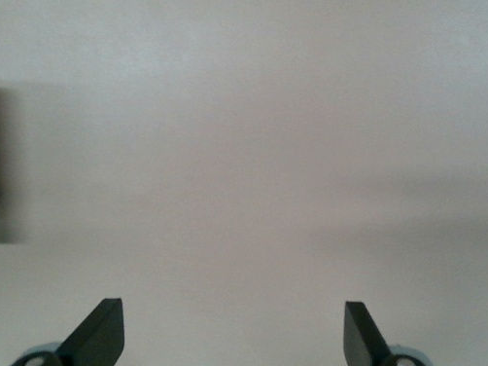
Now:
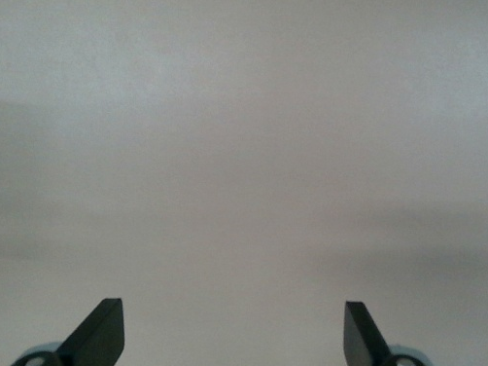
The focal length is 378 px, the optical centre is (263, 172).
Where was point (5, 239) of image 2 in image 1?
[46, 224]
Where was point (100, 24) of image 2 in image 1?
out of view
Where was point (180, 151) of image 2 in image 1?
[220, 125]
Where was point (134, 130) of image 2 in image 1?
[172, 105]
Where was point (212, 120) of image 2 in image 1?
[253, 90]
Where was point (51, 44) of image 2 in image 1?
[80, 18]
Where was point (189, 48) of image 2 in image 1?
[225, 13]
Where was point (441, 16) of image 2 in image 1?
out of view
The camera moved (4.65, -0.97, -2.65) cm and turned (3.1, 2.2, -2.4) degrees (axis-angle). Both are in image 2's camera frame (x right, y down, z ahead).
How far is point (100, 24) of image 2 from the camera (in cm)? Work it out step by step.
Same point in image 1: out of view, so can't triangulate
Depth by eye ~ 56.0 cm
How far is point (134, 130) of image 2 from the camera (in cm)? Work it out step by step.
Same point in image 1: (172, 105)
Lens distortion: small
Corrected for the turn = (172, 105) rotated by (-3.1, -2.2, 2.4) degrees = (160, 121)
Shift in x = 160 - 134 = 26 px
Pixels from centre = 160 - 263 = -103 px
Depth = (focal length * move right - pixels from centre * move ahead) / shift = (378 * 4.65 - (-103) * (-2.65)) / 26 = (1757.7 - 272.95) / 26 = 1484.75 / 26 = 57.1 cm
